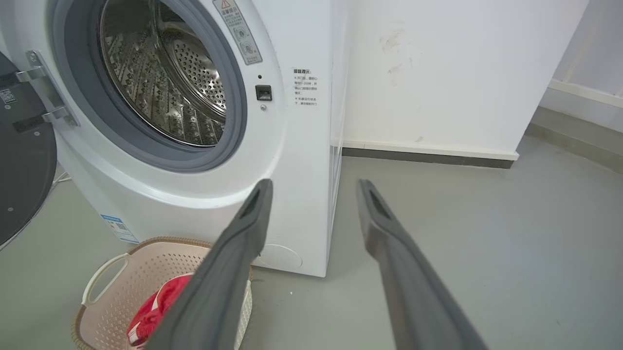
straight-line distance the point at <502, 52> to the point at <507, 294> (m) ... 0.707
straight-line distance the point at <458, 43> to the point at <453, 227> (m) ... 0.575
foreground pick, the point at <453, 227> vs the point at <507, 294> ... point at <507, 294>
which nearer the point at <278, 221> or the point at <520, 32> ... point at <278, 221>
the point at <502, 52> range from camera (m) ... 0.729
